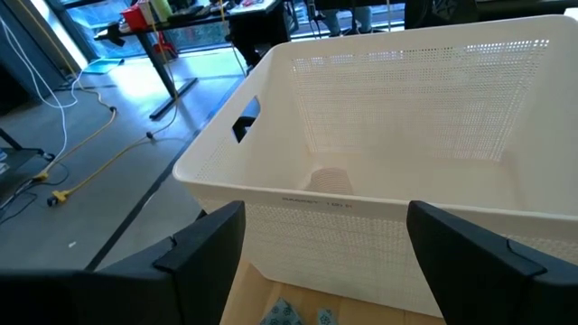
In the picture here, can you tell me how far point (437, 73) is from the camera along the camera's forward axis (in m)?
0.41

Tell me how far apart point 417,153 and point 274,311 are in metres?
0.34

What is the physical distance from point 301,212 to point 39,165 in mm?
3096

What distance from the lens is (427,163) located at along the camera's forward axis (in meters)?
0.49

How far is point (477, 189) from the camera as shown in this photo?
434mm

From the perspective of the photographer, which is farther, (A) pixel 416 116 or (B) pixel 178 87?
(B) pixel 178 87

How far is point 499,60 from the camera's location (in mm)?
370

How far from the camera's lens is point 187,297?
0.07 m

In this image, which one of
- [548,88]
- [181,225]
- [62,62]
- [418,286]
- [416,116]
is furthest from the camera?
[62,62]

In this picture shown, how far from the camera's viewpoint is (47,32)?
3550mm

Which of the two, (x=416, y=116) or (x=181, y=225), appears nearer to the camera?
(x=416, y=116)

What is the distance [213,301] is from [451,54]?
428 mm

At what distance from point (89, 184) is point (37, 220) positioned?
37.5 centimetres

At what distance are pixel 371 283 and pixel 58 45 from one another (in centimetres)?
482.9

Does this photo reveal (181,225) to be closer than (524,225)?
No

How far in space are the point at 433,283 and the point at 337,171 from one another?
0.44 metres

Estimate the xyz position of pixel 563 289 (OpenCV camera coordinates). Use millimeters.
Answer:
(47, 21, 50)

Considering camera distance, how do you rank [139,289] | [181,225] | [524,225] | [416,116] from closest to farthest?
[139,289] < [524,225] < [416,116] < [181,225]

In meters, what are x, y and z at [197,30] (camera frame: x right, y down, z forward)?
(-1.116, -1.599, 3.431)

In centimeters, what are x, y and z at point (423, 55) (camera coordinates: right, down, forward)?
(18.0, -15.1, 39.8)

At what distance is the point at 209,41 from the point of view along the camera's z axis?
11.475ft

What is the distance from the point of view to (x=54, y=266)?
5.329 feet

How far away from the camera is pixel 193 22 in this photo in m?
1.91
